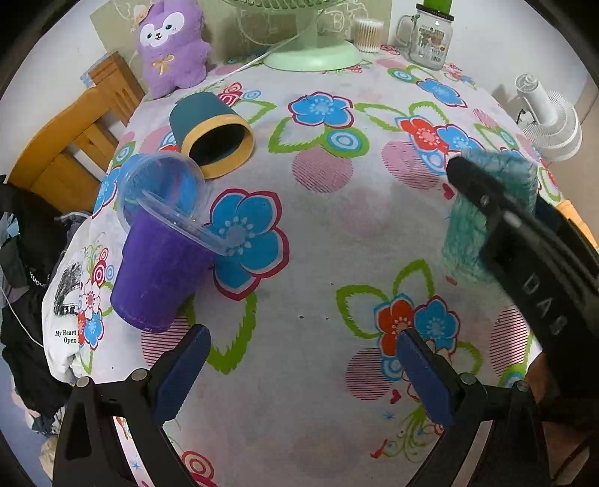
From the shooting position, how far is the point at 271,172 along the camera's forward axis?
0.196m

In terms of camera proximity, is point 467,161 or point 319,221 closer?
point 467,161

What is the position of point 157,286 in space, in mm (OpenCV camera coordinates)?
(-86, 16, 118)

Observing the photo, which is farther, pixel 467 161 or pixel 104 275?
pixel 104 275

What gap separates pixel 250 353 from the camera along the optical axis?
0.148 m

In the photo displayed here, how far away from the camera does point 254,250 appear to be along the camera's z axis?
0.566 ft

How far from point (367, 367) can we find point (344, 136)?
20.9 cm

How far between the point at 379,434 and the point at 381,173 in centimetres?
21.2

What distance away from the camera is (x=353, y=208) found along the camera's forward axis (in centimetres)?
17.7

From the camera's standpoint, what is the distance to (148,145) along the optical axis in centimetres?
23.8

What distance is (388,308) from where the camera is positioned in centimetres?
15.1

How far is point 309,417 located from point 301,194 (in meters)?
0.170

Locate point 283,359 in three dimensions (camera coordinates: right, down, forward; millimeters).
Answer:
(-12, 67, 145)

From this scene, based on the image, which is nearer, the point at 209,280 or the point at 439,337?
the point at 439,337

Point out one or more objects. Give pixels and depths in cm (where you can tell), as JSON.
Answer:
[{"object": "purple cup", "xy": [161, 277], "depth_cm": 11.8}, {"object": "blue clear cup", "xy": [161, 187]}]

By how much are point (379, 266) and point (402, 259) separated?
1.9 cm

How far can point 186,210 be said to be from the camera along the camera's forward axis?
18.6cm

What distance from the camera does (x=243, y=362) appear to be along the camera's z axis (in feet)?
0.479
